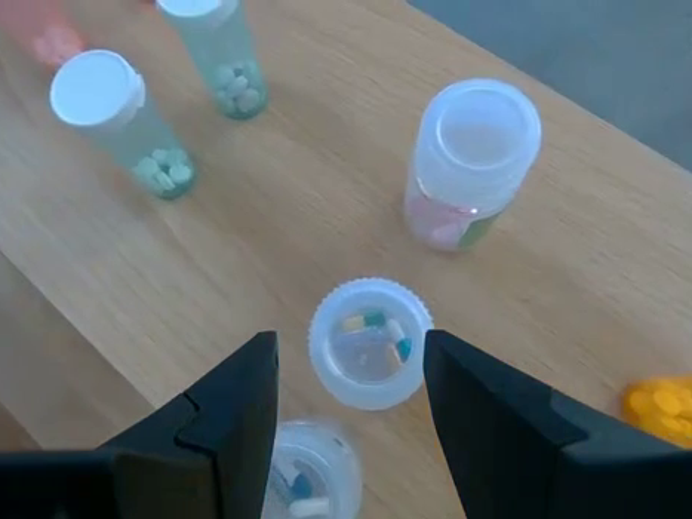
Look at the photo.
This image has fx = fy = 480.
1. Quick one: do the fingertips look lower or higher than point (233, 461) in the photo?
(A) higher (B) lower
(A) higher
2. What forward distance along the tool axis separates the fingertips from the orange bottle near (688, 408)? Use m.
0.027 m
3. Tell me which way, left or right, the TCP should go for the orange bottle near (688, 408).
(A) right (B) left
(A) right
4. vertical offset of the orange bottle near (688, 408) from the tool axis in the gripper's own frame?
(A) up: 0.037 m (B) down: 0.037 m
(B) down: 0.037 m
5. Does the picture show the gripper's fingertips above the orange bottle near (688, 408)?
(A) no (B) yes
(B) yes
